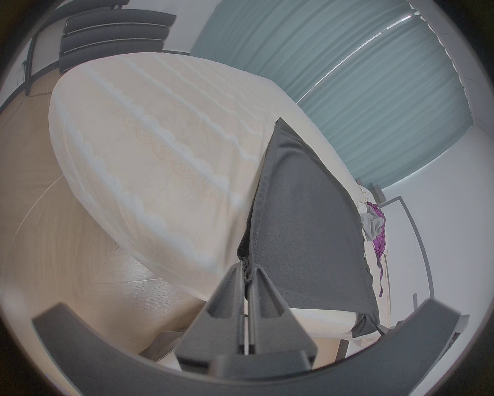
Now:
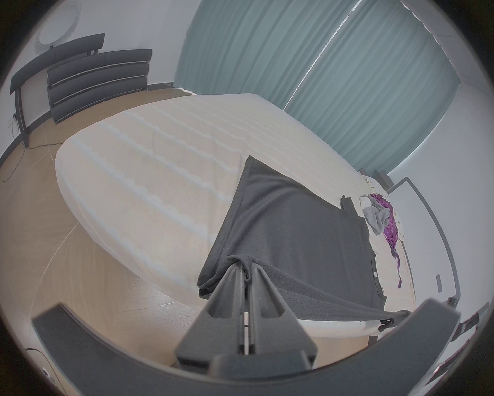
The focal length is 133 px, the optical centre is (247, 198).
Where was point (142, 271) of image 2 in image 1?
[127, 227]
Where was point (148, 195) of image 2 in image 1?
[158, 127]
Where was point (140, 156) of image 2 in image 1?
[155, 90]
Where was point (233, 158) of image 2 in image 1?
[256, 124]
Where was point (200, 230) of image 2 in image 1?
[219, 182]
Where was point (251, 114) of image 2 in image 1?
[270, 95]
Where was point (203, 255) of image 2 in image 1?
[220, 215]
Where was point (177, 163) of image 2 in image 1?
[199, 107]
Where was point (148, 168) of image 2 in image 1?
[163, 102]
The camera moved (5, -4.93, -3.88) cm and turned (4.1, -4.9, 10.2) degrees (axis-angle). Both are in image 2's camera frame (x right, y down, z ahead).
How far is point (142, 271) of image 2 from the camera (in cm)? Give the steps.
Same point in image 1: (127, 227)
Lens distortion: too large to triangulate
Depth ~ 15.1 cm
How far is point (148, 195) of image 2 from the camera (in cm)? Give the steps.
Same point in image 1: (158, 127)
Lens distortion: too large to triangulate
Depth ~ 18.0 cm
